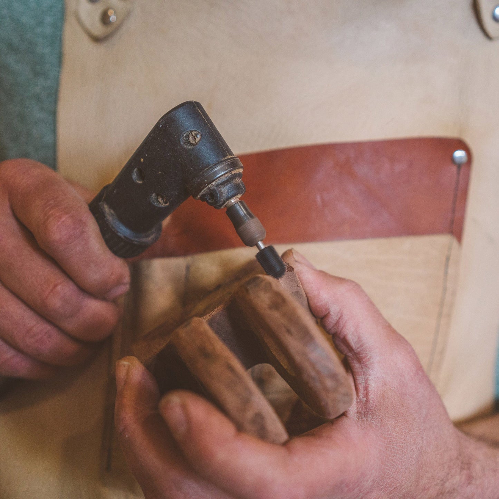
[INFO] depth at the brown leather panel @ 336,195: 34 centimeters
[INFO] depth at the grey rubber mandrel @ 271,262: 27 centimeters
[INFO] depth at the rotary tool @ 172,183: 28 centimeters
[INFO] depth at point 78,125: 38 centimeters
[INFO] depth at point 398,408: 28 centimeters
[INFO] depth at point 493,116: 35 centimeters
